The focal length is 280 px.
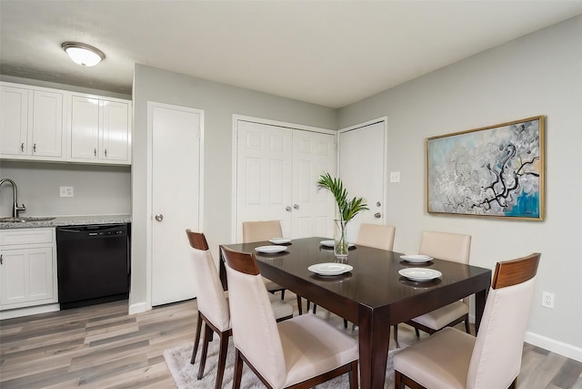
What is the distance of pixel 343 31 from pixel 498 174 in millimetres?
1776

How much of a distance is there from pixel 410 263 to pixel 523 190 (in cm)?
129

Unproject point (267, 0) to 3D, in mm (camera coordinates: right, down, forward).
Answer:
(-156, -1305, 1892)

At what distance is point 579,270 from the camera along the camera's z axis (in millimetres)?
2010

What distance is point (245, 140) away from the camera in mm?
3471

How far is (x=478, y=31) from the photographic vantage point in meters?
2.21

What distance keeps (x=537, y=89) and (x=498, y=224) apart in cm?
111

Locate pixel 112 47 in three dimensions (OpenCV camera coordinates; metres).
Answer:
(-1.60, -1.31, 2.51)

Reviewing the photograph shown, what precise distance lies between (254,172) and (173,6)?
191cm

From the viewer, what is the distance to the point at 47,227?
2734mm

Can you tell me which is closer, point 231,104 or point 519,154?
point 519,154

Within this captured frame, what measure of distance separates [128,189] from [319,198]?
2.57m

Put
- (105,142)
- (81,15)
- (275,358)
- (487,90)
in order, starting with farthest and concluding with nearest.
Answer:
(105,142) > (487,90) > (81,15) > (275,358)

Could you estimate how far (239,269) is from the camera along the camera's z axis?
1184mm

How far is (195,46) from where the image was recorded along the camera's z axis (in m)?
2.48

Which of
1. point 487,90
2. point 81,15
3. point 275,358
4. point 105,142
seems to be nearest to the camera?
point 275,358

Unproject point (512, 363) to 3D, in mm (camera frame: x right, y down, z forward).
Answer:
(902, 686, 1145)

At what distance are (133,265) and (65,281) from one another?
0.69 meters

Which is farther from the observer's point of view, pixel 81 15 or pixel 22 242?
pixel 22 242

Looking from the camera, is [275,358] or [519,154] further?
[519,154]

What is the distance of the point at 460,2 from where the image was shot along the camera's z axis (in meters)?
1.88

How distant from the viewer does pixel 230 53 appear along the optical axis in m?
2.62

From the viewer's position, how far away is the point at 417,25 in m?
2.16
